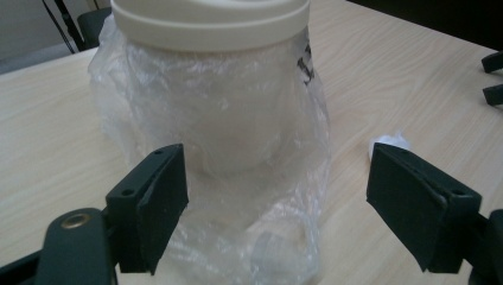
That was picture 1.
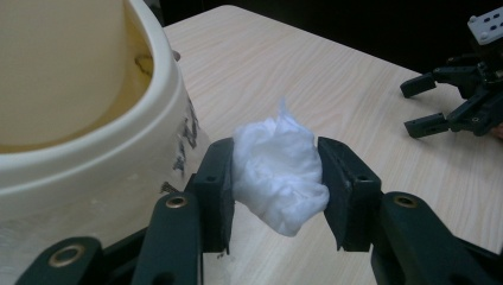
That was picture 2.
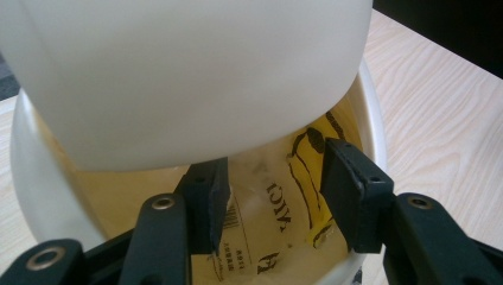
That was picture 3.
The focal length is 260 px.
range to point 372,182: 0.07m.
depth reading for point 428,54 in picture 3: 0.40m.
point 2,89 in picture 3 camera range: 0.85m.
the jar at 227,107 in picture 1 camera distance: 0.17m.
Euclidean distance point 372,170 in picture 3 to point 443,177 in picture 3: 0.26m.
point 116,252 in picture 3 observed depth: 0.06m.
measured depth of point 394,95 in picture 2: 0.37m.
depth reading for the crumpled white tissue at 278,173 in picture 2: 0.09m.
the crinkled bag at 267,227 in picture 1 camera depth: 0.20m.
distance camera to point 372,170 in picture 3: 0.08m.
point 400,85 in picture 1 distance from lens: 0.34m.
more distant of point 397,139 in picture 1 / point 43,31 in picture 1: Point 43,31 in picture 1.
